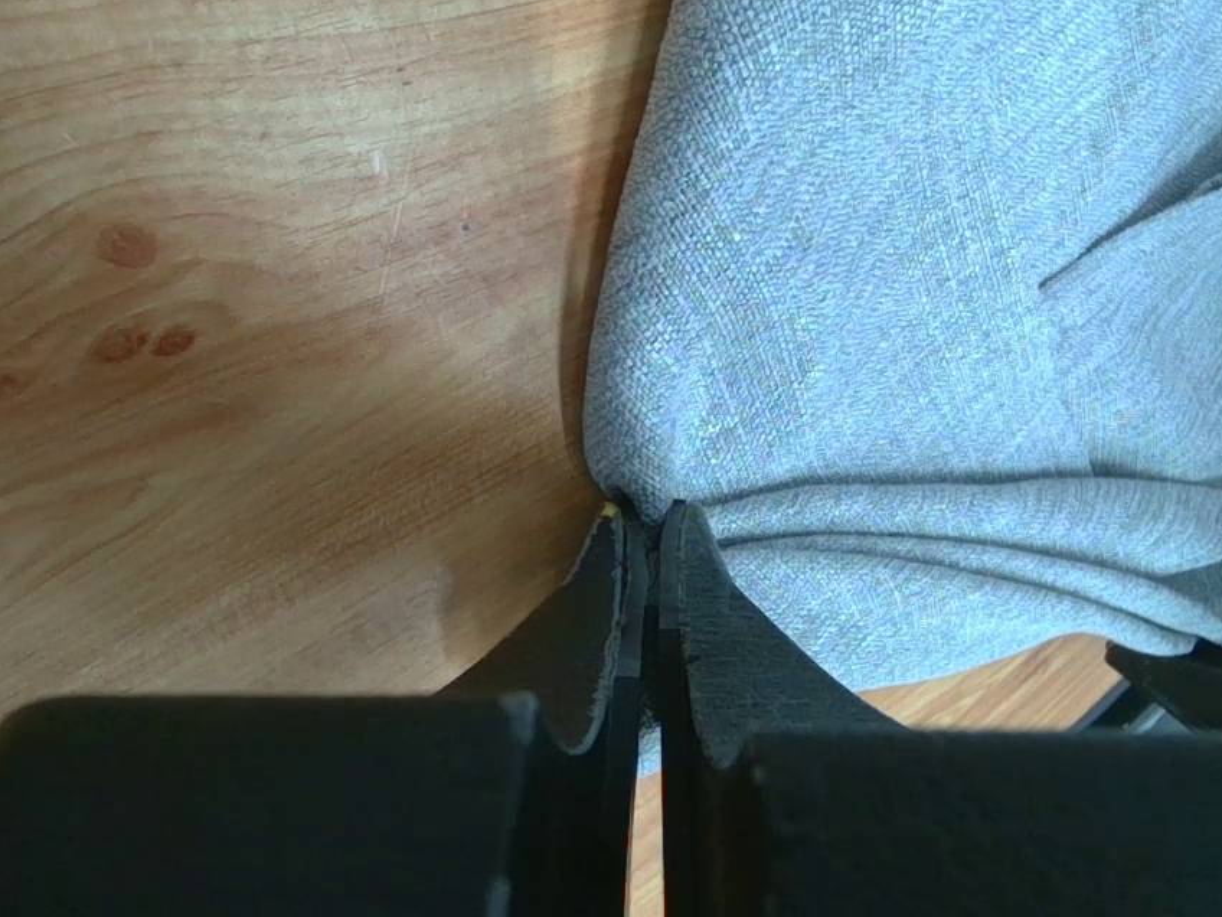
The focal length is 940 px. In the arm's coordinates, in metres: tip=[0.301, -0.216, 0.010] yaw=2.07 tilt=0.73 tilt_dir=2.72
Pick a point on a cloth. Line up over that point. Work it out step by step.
Cloth: pixel (1031, 97)
Going straight down, the gripper lands at: (628, 506)
Offset right in the image ≈ 0.079 m
Offset up in the image ≈ 0.059 m
Image right, in the arm's axes = (cos(yaw), sin(yaw)) = (cos(2.07), sin(2.07)) = (-0.479, 0.878)
Image up, in the arm's axes = (-sin(yaw), cos(yaw)) = (-0.878, -0.479)
Move = offset right × image right + offset up × image up = 0.079 × (-0.479, 0.878) + 0.059 × (-0.878, -0.479) = (-0.090, 0.041) m
Target = tip + move = (0.301, -0.216) + (-0.090, 0.041) = (0.211, -0.175) m
Distance to move = √((-0.090)² + 0.041²) = 0.099 m
Lined up already (within 0.02 m)? 0.099 ≥ 0.02, so no
